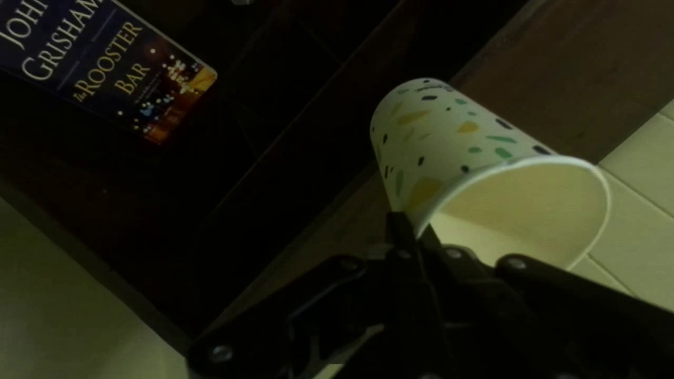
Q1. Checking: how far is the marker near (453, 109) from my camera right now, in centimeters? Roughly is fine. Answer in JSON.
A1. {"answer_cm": null}

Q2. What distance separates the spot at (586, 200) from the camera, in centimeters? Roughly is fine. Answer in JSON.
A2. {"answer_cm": 17}

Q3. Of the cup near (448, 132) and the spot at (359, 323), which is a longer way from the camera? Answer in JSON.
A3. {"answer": "cup near (448, 132)"}

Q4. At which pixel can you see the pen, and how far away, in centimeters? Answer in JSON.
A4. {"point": null, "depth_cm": null}

